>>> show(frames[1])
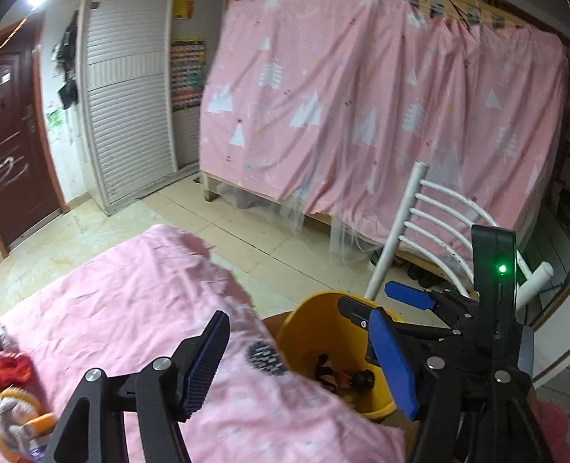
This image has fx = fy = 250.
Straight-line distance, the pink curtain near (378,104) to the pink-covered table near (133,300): 4 ft.
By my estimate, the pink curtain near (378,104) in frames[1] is 3 ft from the camera.
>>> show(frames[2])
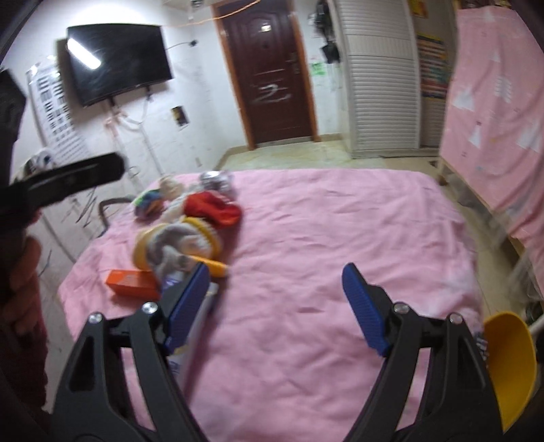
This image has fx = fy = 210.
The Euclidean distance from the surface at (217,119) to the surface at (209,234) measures 8 ft.
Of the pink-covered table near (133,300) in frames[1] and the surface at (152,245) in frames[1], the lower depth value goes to the pink-covered table near (133,300) in frames[1].
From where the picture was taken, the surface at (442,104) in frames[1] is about 3 ft away.
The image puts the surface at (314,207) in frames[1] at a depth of 4 ft.
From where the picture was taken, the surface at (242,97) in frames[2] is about 7 ft away.
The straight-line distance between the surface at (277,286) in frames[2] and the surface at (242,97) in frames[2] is 8 ft.
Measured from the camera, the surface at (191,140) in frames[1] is 7 ft away.
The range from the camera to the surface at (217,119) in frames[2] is 8 ft.
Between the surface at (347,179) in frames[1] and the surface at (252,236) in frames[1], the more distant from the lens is the surface at (252,236) in frames[1].
